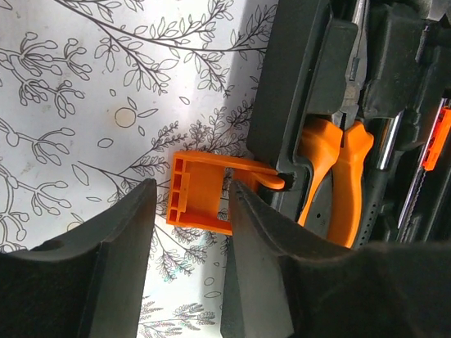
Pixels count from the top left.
In which direction and by how much should the end effector translate sideways to align with the pliers?
(A) left by 6.7 centimeters
(B) right by 6.7 centimeters
B
how much further does the gripper need to advance to be level with the orange latch at pixel [198, 172]
(Unit: cm)
0.7 centimeters
How far do I need to slide sideways to line up with the orange latch at pixel [198, 172], in cm?
right by 0.3 centimeters
Along the gripper's forward direction, how far do the fingertips have left to the pliers, in cm?
1.2 centimeters
